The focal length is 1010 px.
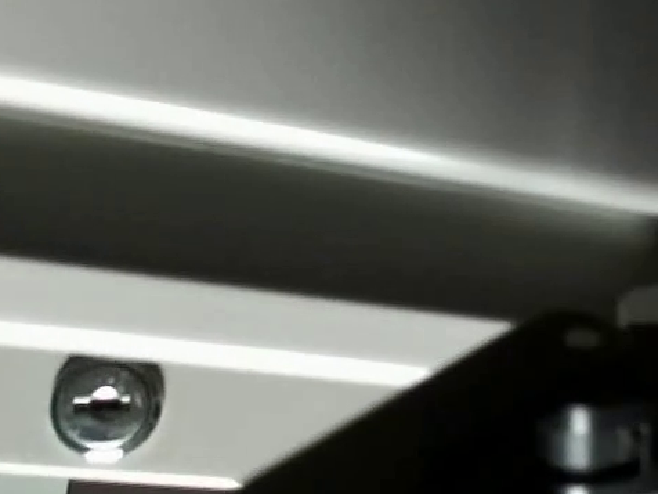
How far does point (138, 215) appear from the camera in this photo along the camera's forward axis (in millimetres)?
160

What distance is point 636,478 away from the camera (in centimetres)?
11.9

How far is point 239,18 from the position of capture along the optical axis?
0.515 feet

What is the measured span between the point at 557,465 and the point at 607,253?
0.182 ft

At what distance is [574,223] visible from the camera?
16.4 cm

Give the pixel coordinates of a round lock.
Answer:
(104, 404)

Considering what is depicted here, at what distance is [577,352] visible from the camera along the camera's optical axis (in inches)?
4.55

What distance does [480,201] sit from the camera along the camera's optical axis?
0.162 m

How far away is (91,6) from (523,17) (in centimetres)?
6.5

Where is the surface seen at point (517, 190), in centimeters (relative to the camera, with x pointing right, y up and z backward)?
(3.0, 0.9, -16.1)

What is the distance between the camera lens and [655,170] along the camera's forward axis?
0.529 ft

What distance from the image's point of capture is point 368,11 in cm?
15.7

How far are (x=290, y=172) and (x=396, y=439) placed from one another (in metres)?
0.067

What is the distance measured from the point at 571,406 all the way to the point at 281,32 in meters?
0.077

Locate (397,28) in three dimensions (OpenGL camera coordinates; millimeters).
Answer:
(11, 34, -158)
